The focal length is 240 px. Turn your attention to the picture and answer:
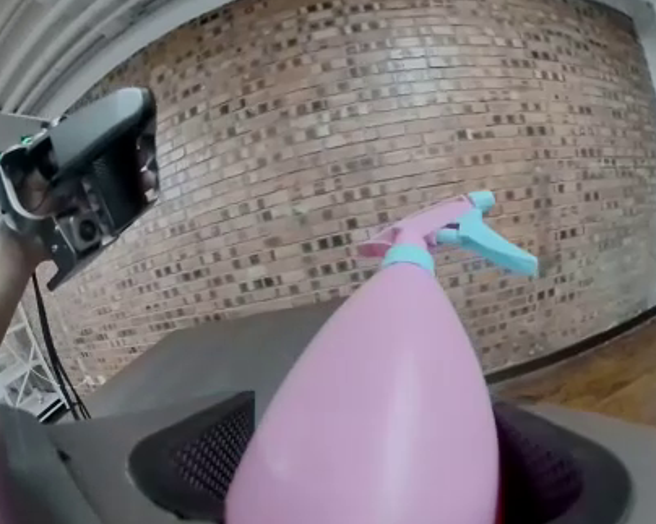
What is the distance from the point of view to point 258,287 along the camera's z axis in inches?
46.76

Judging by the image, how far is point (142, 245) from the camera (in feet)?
4.067

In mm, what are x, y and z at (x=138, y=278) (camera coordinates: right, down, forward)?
(-1116, 82, 1287)

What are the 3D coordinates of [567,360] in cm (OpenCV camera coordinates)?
(147.6, 61.6, 102.0)

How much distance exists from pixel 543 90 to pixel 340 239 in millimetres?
1292

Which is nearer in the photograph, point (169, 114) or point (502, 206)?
point (502, 206)

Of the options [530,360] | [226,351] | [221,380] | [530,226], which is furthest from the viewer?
[530,360]

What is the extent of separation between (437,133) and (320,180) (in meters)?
0.556

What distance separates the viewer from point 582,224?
891 mm

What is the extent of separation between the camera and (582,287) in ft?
3.115

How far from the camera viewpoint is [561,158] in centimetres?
85.1

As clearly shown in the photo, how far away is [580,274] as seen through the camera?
0.940 meters

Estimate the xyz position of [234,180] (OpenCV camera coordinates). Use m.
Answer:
(-0.436, -0.375, 1.099)

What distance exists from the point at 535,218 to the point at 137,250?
2.122m

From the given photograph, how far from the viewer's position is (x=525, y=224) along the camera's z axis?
949 mm

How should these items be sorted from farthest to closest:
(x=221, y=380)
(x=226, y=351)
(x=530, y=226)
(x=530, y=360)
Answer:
(x=530, y=360)
(x=530, y=226)
(x=226, y=351)
(x=221, y=380)

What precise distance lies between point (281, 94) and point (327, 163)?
387 millimetres

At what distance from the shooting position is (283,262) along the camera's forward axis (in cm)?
114.4

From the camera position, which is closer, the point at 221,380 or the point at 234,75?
the point at 221,380

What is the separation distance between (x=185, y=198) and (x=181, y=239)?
206mm

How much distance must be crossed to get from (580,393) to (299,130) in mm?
2112

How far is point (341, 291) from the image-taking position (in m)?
1.134

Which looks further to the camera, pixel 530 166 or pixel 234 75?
pixel 234 75
